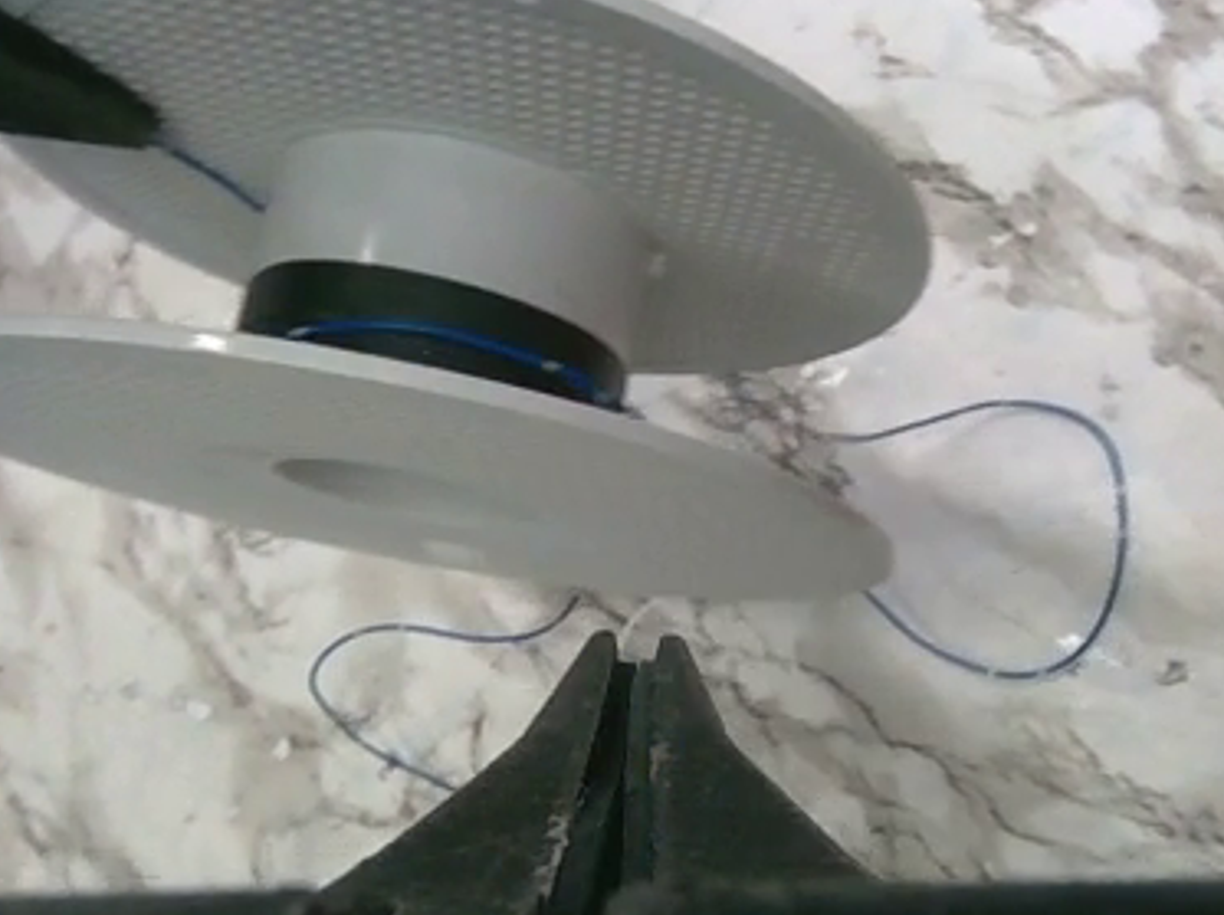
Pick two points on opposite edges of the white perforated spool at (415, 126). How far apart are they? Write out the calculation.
Physical span ≈ 16.1 cm
Edge pixels: (84, 54), (927, 239)
Span in the image = √((927 - 84)² + (239 - 54)²) = 863 px
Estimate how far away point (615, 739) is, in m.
0.109
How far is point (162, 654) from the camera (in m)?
0.474
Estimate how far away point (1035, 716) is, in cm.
35.1
